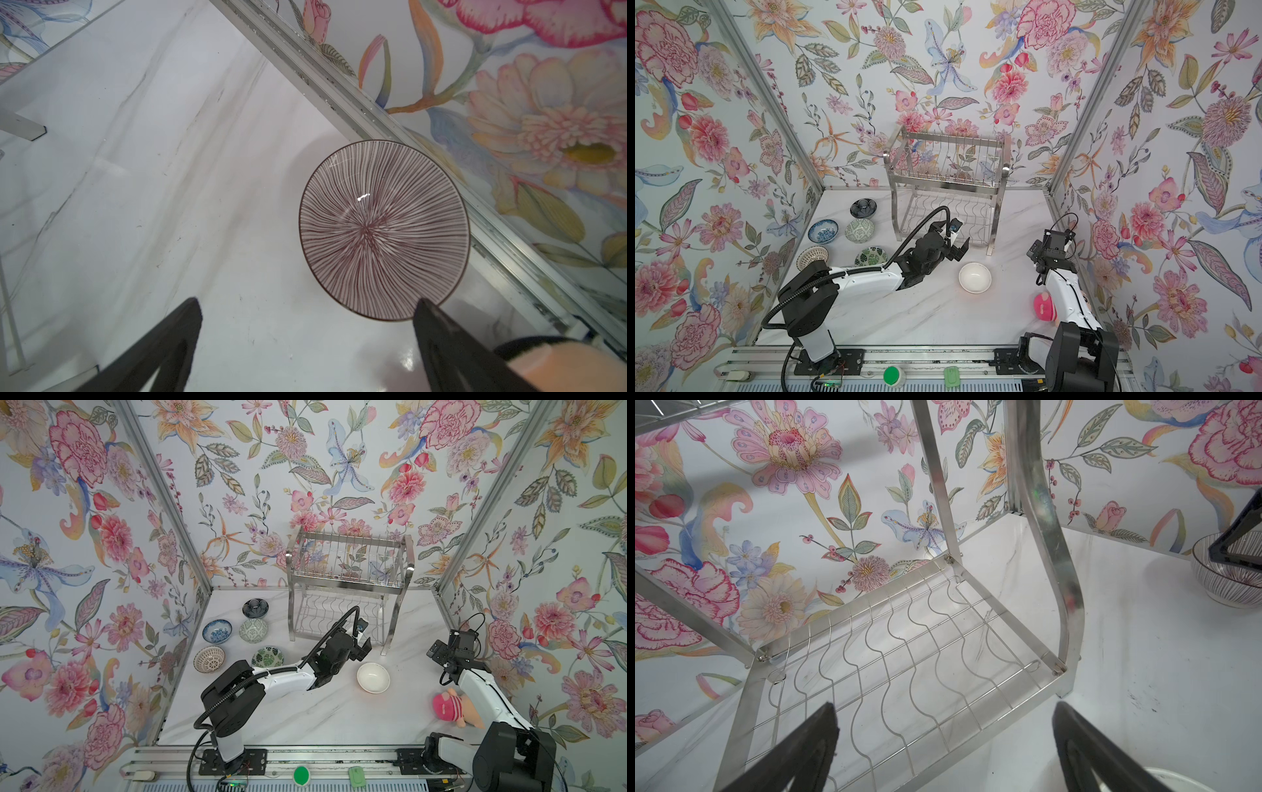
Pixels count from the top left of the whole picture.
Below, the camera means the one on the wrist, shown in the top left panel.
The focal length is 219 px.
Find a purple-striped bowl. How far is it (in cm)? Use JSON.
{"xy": [385, 230], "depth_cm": 18.7}
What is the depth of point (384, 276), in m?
0.17
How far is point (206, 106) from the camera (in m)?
0.26
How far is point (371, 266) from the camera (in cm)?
17.6
